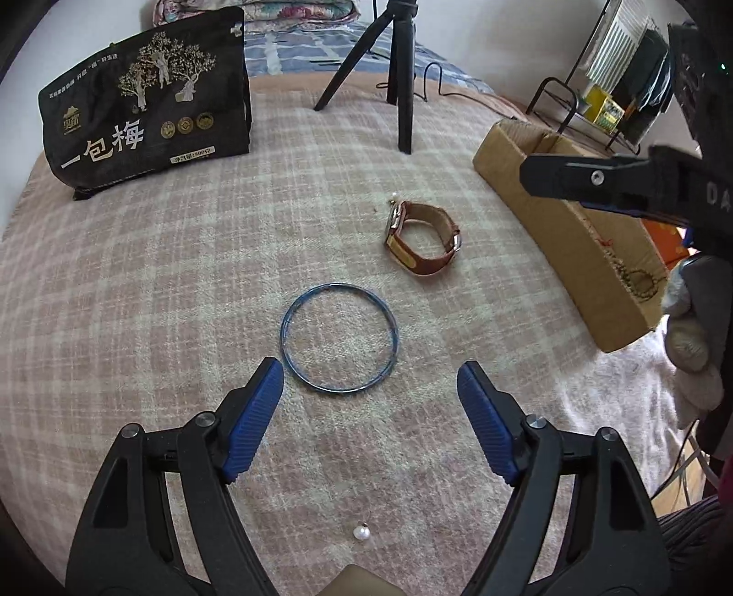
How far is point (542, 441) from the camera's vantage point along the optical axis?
0.061 metres

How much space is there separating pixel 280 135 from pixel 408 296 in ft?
0.714

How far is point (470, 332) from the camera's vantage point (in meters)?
0.184

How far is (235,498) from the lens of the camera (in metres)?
0.110

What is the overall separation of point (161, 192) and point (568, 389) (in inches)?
15.36

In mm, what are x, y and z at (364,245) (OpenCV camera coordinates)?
(-2, -31, 204)

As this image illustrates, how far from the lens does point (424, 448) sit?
0.143 m

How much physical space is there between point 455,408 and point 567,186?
5.39 inches

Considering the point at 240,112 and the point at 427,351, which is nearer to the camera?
the point at 427,351

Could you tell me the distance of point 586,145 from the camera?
60.79 inches

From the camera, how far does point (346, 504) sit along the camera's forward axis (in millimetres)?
121

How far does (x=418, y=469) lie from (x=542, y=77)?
2.456m

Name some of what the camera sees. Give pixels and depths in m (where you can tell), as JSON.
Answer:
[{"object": "brown leather-strapped wristwatch", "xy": [424, 239], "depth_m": 0.218}, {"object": "plaid-blanketed bed", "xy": [183, 275], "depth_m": 0.166}, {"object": "thin blue round bangle", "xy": [338, 338]}]

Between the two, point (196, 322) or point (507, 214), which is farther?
point (507, 214)

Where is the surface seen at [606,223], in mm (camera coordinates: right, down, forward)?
(325, -90, 274)

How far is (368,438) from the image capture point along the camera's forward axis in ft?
0.462

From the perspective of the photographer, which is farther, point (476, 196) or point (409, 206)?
point (476, 196)

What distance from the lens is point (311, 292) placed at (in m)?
0.176
